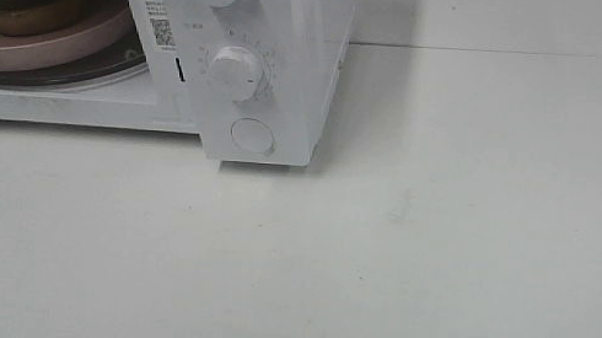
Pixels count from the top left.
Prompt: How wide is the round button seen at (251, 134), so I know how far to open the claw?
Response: 3.3 cm.

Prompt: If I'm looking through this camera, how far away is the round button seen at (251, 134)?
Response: 51.1 cm.

